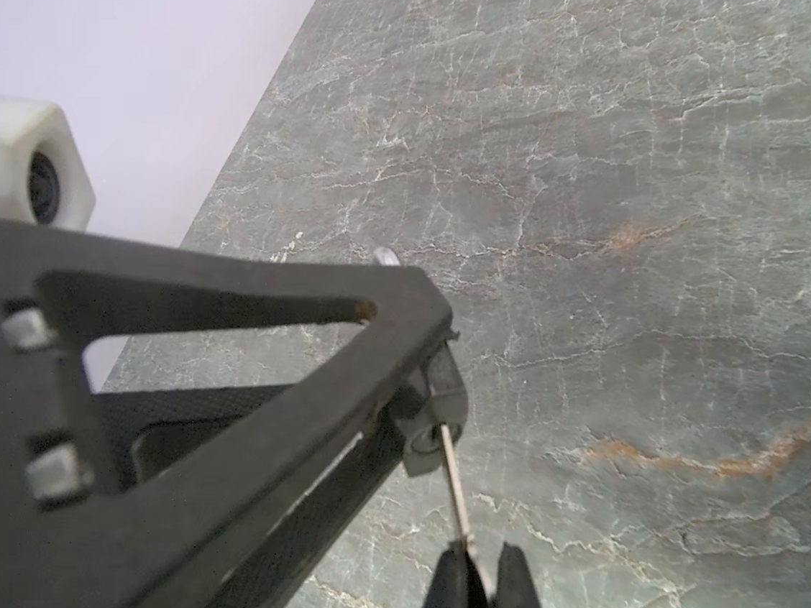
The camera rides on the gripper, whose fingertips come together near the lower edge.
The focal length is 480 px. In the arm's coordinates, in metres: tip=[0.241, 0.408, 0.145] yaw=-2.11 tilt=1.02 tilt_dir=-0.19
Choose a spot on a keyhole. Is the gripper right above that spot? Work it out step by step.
Keyhole: pixel (431, 437)
Spot straight below the gripper: (470, 576)
Gap right in the image ≈ -0.007 m
Gap up in the image ≈ 0.025 m
Image right, in the arm's axes = (cos(yaw), sin(yaw)) = (cos(-2.11), sin(-2.11)) = (-0.513, -0.858)
Image up, in the arm's axes = (-sin(yaw), cos(yaw)) = (0.858, -0.513)
Move = gap right × image right + gap up × image up = -0.007 × (-0.513, -0.858) + 0.025 × (0.858, -0.513) = (0.025, -0.007) m
Goal = tip + move = (0.241, 0.408) + (0.025, -0.007) = (0.266, 0.401) m
Length of the move = √(0.025² + (-0.007)²) = 0.026 m
Lined up (within 0.02 m)? 0.026 ≥ 0.02, so no
